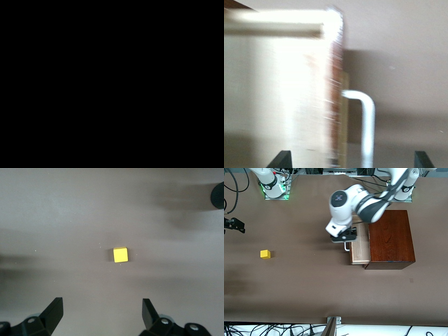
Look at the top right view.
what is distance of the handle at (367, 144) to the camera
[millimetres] Depth: 376 millimetres.
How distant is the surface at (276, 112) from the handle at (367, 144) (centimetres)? My estimate is 18.9 centimetres.
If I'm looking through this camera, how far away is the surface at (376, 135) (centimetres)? It's 37.2 centimetres away.
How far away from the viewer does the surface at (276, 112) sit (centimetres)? 25.9 centimetres or so.
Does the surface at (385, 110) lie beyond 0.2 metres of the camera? yes
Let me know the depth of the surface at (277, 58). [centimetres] Its depth is about 25.0 centimetres.
